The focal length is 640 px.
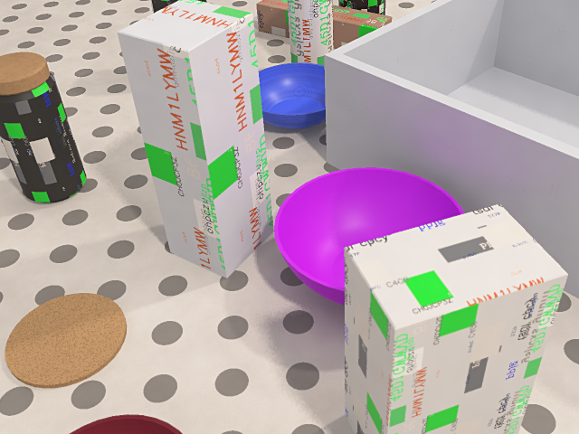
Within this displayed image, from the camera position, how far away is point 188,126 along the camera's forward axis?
0.449 m

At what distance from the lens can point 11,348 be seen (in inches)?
19.20

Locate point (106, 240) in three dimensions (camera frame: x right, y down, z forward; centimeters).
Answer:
(-16.6, 2.1, 58.4)

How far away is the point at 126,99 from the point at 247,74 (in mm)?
361

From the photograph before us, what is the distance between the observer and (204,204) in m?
0.493

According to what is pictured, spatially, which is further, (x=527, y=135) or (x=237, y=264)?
(x=237, y=264)

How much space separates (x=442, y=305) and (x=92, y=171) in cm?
47.3

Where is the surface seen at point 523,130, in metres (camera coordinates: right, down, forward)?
(0.174, -0.064, 0.468)

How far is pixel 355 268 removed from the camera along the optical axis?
32.2cm

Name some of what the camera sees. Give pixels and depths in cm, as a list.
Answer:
- bowl (293,95): 75.7 cm
- box (447,325): 30.0 cm
- coaster (65,340): 49.1 cm

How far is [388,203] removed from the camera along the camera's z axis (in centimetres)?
55.8

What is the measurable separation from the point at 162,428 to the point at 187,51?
0.237 m

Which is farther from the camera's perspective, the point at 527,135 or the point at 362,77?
the point at 362,77

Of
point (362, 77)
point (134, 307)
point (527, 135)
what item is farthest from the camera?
point (362, 77)

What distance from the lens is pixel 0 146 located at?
717mm

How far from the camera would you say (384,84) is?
1.779ft

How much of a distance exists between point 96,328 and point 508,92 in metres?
0.529

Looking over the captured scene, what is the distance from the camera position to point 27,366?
1.554 ft
